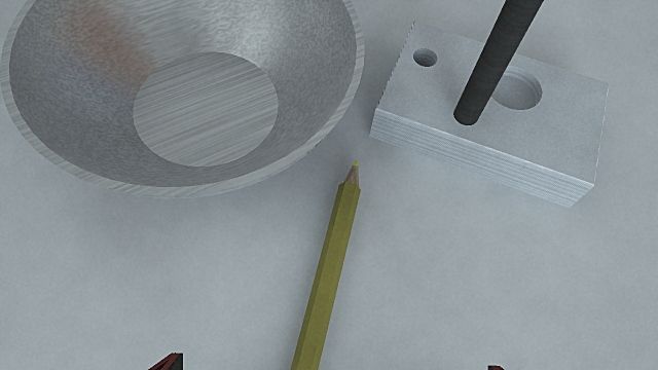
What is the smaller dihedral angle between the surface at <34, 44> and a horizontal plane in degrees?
around 61 degrees
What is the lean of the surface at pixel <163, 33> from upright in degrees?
around 45 degrees
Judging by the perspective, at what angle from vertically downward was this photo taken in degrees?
around 29 degrees
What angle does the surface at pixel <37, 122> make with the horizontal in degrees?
around 65 degrees
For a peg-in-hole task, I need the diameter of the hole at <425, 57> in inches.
around 0.4 inches
